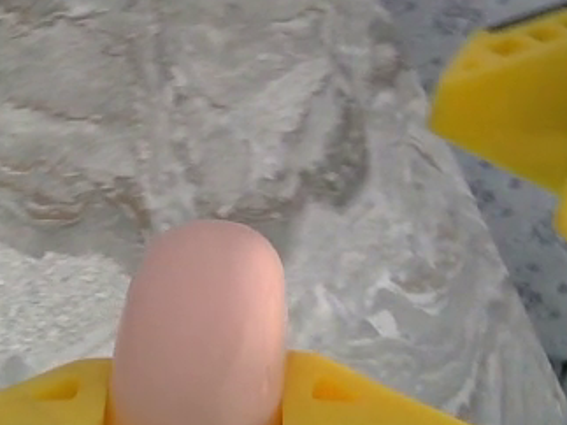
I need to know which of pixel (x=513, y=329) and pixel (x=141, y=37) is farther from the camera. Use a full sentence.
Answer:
Between pixel (x=513, y=329) and pixel (x=141, y=37), the more distant from the lens is pixel (x=513, y=329).
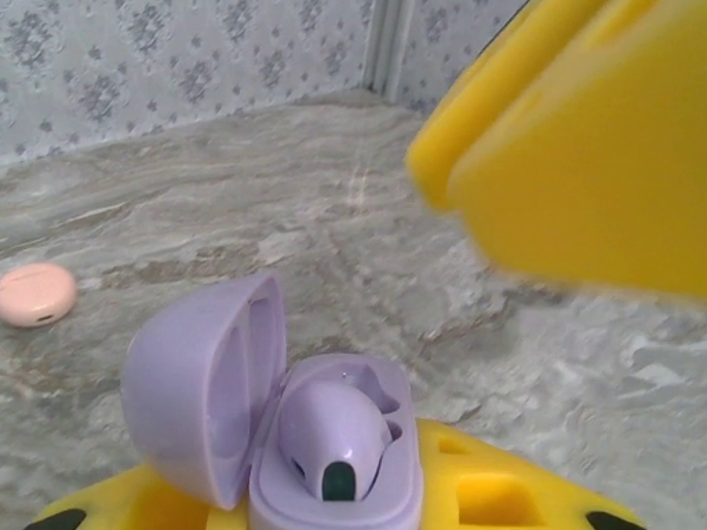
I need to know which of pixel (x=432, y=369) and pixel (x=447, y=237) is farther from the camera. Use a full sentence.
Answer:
Between pixel (x=432, y=369) and pixel (x=447, y=237), the more distant from the lens is pixel (x=447, y=237).
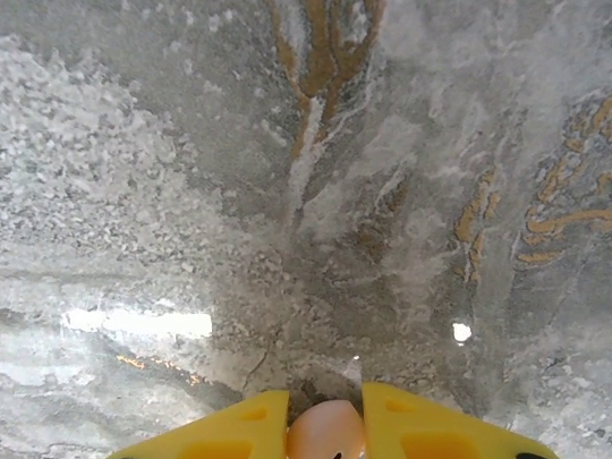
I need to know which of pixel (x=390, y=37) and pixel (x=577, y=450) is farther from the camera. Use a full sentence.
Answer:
Between pixel (x=390, y=37) and pixel (x=577, y=450), the more distant from the lens is pixel (x=577, y=450).
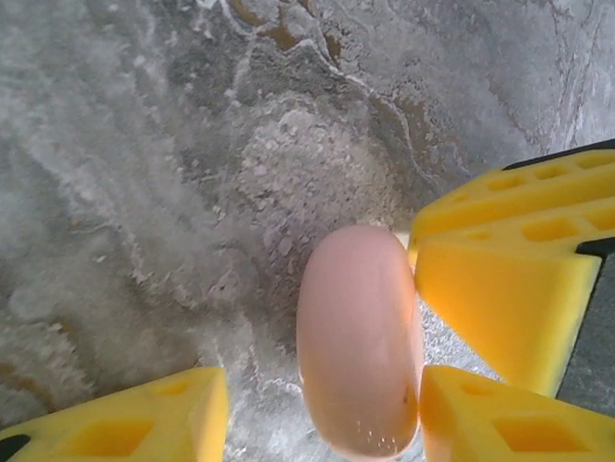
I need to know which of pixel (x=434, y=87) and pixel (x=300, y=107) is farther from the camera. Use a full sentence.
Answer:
Between pixel (x=434, y=87) and pixel (x=300, y=107), the more distant from the lens is pixel (x=434, y=87).
